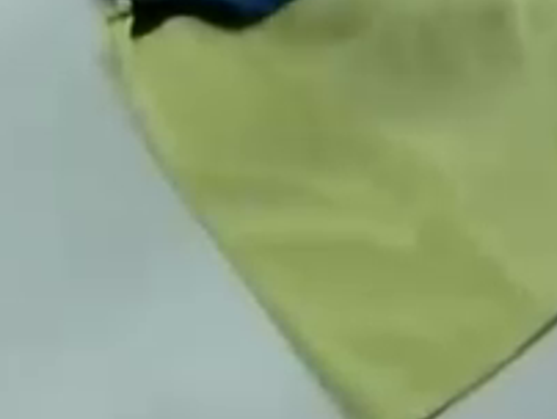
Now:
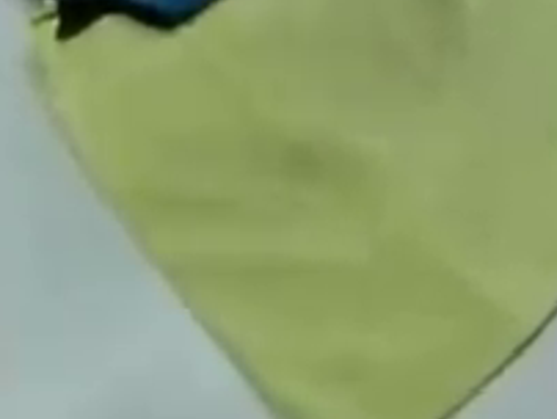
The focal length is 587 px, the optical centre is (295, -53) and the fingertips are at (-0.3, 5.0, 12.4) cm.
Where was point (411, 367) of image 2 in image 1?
[444, 341]
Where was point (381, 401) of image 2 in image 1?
[415, 370]
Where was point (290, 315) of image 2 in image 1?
[338, 291]
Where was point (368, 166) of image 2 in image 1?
[415, 162]
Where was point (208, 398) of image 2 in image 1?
[255, 363]
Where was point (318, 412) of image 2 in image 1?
[356, 377]
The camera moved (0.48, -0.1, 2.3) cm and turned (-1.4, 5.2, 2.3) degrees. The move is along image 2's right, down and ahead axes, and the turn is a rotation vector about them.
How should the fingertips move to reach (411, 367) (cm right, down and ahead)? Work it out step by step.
Match in image 1: (444, 341)
Lens distortion: too large to triangulate
Depth by eye ≈ 14.1 cm
Right of the camera ≈ 3.5 cm
Down from the camera ≈ 12.7 cm
From the fingertips = (right, down, depth) − fingertips = (3.5, 12.7, 14.1) − (-0.3, 5.0, 12.4) = (3.8, 7.7, 1.7) cm
Between the fingers? no
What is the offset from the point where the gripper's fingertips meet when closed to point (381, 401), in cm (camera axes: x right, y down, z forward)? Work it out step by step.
Match in image 1: (415, 370)
Lens distortion: too large to triangulate
Depth by eye ≈ 13.2 cm
Right of the camera ≈ 2.5 cm
Down from the camera ≈ 13.3 cm
From the fingertips = (right, down, depth) − fingertips = (2.5, 13.3, 13.2) − (-0.3, 5.0, 12.4) = (2.8, 8.3, 0.8) cm
Between the fingers? no
